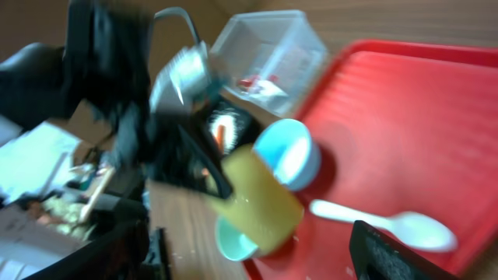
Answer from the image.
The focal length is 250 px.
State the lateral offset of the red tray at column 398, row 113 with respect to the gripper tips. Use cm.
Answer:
Right by 19.5 centimetres
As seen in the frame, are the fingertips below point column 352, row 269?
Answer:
No
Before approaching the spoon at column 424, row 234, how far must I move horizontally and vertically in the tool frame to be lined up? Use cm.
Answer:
Right by 17.6 centimetres; down by 11.8 centimetres
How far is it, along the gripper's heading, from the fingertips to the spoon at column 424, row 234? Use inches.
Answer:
About 4.6 inches
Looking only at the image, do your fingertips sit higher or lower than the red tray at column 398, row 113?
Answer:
Lower
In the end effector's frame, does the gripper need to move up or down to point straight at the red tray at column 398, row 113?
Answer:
Down
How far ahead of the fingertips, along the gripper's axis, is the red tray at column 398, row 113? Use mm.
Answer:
About 239 millimetres
